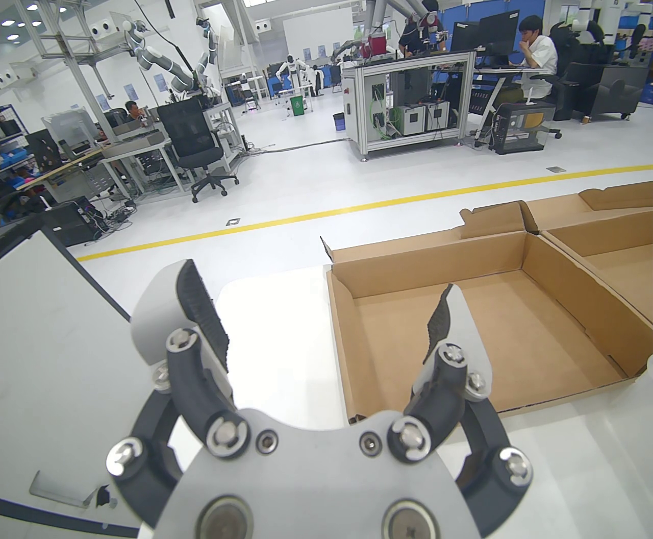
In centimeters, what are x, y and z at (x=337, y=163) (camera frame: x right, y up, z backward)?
(23.7, 134.0, -297.1)

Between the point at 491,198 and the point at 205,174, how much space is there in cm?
309.8

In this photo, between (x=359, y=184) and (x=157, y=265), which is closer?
(x=157, y=265)

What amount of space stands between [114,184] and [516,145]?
508.4 cm

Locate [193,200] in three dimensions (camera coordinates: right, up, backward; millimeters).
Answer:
(-1489, 859, -2863)

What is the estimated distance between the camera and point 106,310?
495mm

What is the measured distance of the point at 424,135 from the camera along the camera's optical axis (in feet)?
9.04

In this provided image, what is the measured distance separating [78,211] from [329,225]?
2706mm

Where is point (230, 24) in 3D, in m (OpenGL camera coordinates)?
(-1.857, 5.247, -4.778)

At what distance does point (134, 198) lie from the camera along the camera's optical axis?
342.8 cm

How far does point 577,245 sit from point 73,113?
465.7 cm

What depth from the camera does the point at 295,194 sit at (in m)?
2.52

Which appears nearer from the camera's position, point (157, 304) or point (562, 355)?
point (157, 304)

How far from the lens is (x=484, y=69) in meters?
2.31

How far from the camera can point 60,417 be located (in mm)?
327

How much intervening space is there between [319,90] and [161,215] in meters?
5.45

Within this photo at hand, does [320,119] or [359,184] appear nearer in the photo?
[359,184]

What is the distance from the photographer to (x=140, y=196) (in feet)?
11.30

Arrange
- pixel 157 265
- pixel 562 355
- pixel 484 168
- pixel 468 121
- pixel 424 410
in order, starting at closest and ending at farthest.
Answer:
pixel 424 410 → pixel 562 355 → pixel 157 265 → pixel 484 168 → pixel 468 121

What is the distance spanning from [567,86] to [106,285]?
197.76 inches

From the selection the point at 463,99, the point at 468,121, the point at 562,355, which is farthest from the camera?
the point at 468,121

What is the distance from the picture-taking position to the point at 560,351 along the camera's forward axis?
276 millimetres

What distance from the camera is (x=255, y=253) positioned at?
1843mm
